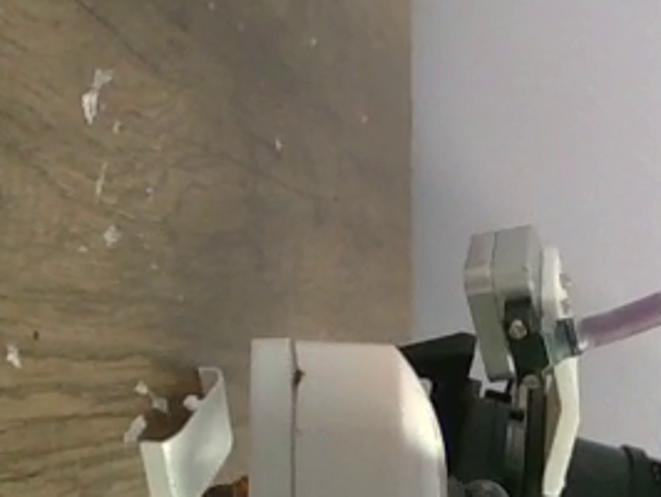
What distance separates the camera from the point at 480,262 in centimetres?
32.2

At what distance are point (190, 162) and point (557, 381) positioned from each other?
0.160m

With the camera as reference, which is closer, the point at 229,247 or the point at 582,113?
the point at 229,247

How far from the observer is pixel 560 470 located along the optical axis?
0.326 m

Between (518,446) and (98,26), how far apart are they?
0.199 metres

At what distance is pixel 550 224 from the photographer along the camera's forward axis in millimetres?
797

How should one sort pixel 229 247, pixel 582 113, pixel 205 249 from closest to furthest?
pixel 205 249
pixel 229 247
pixel 582 113

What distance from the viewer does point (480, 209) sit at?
0.812 metres

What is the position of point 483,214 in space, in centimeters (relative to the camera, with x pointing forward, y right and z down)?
(81.1, 12.7, -2.9)

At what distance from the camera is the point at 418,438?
7.6 centimetres

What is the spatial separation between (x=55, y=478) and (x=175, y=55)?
6.32 inches

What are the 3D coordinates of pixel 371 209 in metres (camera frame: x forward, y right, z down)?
(0.654, 0.027, -0.026)

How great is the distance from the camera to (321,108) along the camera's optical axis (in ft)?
1.793

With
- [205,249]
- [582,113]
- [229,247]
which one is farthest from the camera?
[582,113]

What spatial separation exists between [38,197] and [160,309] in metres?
0.086

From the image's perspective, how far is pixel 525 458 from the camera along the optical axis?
1.108 feet

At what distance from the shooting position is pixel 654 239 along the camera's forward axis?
2.542 ft

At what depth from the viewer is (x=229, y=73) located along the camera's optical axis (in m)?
0.418

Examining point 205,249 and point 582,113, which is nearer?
point 205,249

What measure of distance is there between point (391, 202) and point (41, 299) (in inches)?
17.94

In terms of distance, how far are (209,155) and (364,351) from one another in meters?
0.325

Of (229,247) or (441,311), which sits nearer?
(229,247)

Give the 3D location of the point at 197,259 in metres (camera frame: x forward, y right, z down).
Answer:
(0.385, -0.052, 0.004)
